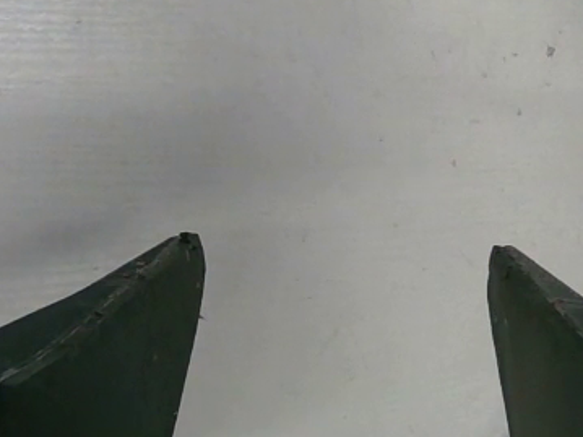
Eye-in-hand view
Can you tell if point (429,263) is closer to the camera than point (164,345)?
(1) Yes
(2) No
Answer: (2)
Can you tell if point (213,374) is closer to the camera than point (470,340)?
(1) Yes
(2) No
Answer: (1)
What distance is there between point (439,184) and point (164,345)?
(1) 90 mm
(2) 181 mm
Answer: (2)
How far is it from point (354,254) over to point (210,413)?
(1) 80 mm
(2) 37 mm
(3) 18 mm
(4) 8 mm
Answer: (1)
